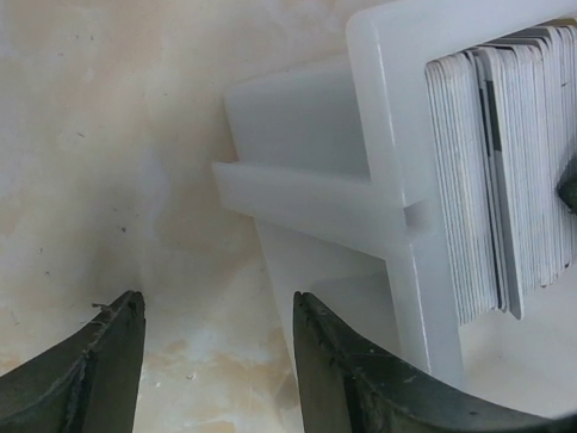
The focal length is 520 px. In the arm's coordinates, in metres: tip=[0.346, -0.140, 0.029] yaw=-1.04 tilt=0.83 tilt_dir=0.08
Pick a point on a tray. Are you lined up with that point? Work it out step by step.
Tray: at (383, 133)
Where the gripper would land if it went straight down: (198, 294)
Gap right in the picture ≈ -0.001 m
Gap up in the picture ≈ 0.046 m
Picture right, in the arm's axes = (cos(yaw), sin(yaw)) = (cos(-1.04), sin(-1.04)) = (0.506, -0.862)
Picture up, in the arm's axes = (-sin(yaw), cos(yaw)) = (0.862, 0.506)
Move = gap right × picture right + gap up × picture up = -0.001 × (0.506, -0.862) + 0.046 × (0.862, 0.506) = (0.039, 0.024) m
Goal = tip + move = (0.346, -0.140) + (0.039, 0.024) = (0.385, -0.116) m
Distance to move = √(0.039² + 0.024²) = 0.046 m
Lined up (within 0.02 m)? 0.046 ≥ 0.02, so no
